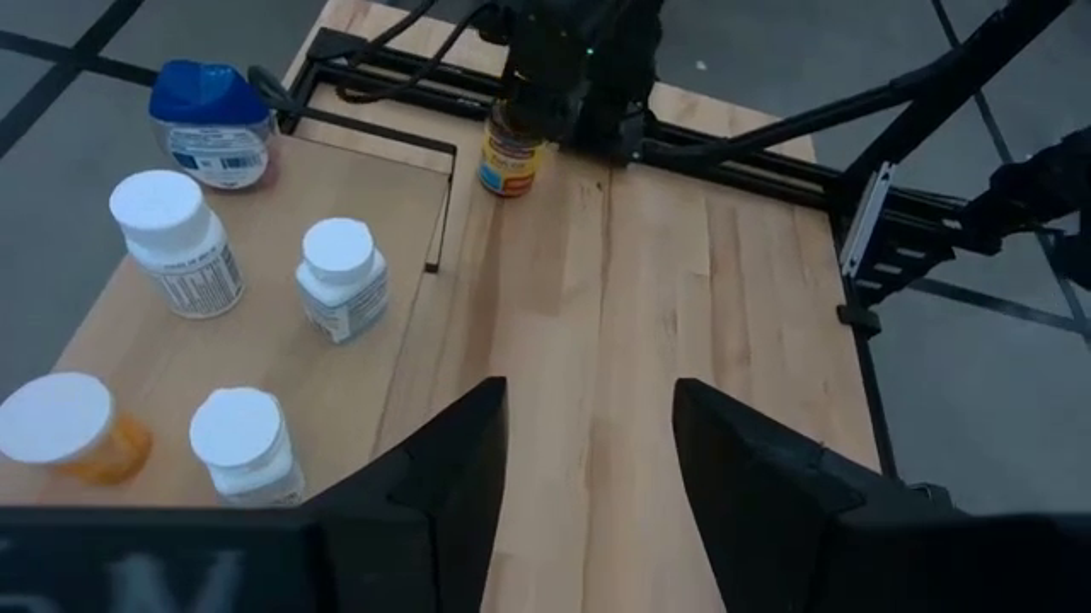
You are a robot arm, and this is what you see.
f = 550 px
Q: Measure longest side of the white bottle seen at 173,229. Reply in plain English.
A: Around 9.9 cm long.
